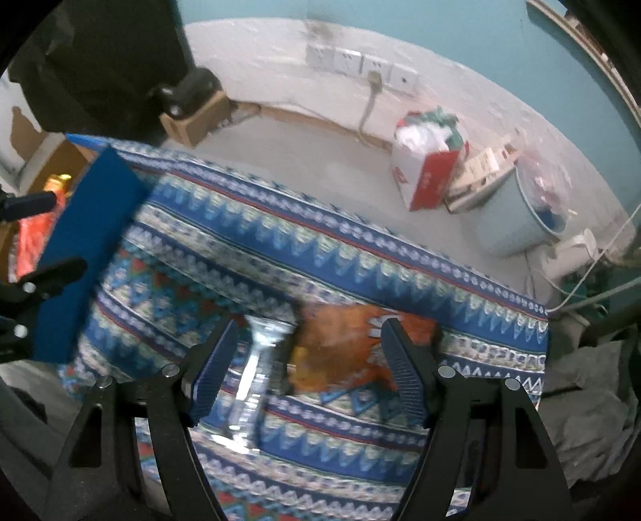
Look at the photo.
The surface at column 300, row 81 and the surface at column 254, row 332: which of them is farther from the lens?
surface at column 300, row 81

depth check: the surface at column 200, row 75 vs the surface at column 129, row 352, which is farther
surface at column 200, row 75

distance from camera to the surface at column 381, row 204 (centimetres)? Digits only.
72.2

